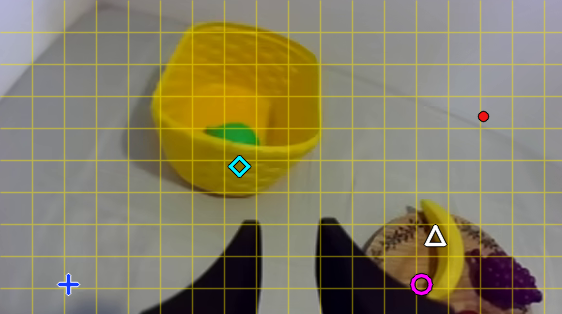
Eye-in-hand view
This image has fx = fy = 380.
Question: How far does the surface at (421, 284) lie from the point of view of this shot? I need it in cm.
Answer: 46.2

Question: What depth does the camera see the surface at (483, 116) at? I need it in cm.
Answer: 69.8

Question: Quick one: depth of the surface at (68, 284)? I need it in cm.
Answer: 34.3

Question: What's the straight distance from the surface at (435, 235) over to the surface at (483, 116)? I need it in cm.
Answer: 35.1

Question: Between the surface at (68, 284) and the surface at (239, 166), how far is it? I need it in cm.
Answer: 23.4

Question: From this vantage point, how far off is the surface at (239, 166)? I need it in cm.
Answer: 40.0

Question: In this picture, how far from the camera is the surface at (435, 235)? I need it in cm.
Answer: 49.0

